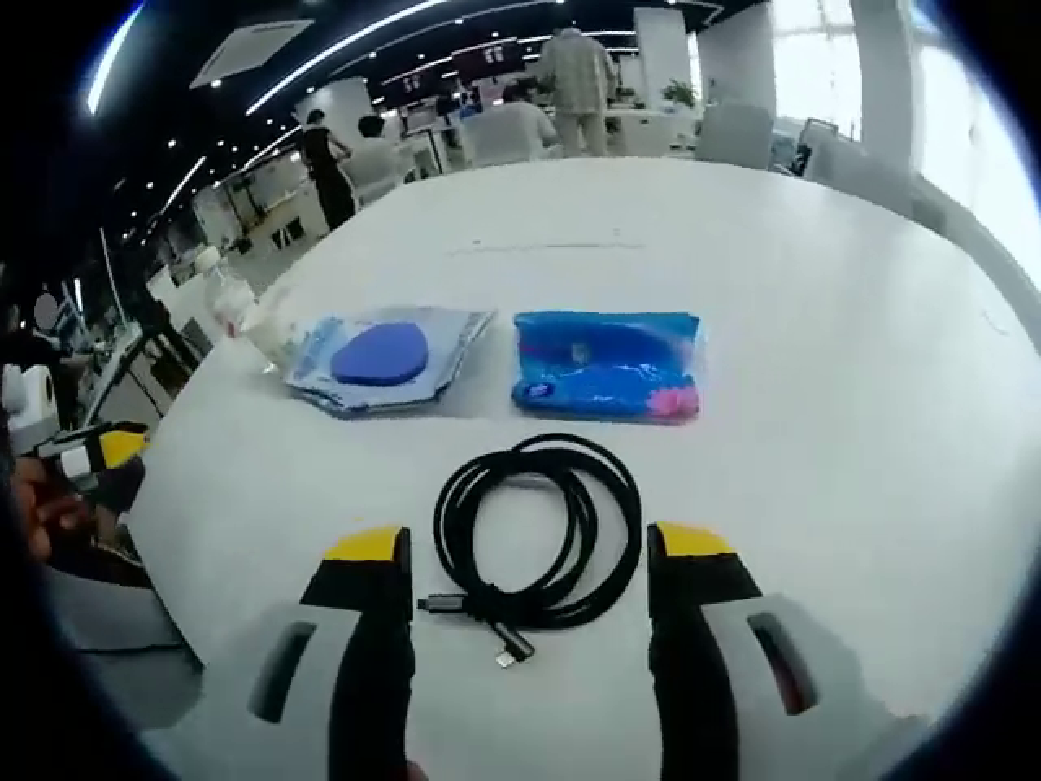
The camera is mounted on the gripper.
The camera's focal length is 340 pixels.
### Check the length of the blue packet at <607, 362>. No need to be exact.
About 12 centimetres.

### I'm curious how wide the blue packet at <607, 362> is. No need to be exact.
7 centimetres, roughly.

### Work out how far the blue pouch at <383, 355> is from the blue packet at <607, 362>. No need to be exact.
I'd say 19 centimetres.

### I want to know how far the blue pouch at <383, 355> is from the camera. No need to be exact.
29 centimetres, roughly.

